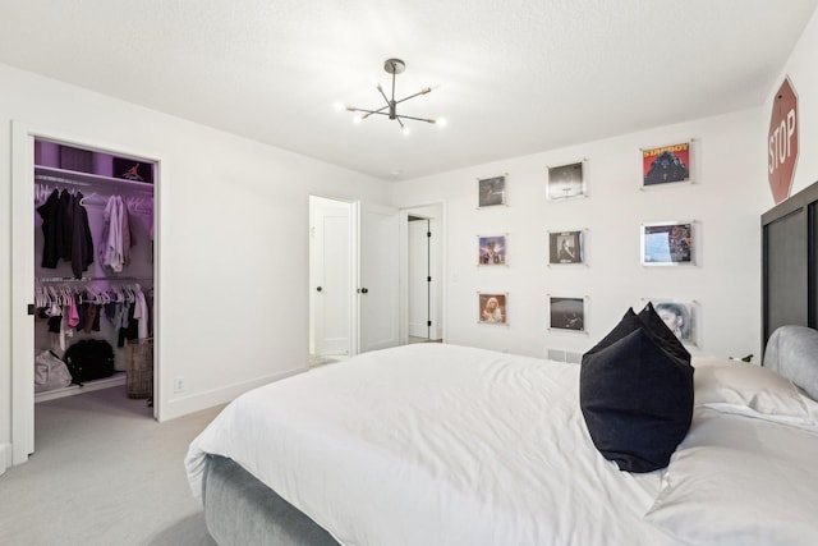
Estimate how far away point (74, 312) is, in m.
3.627
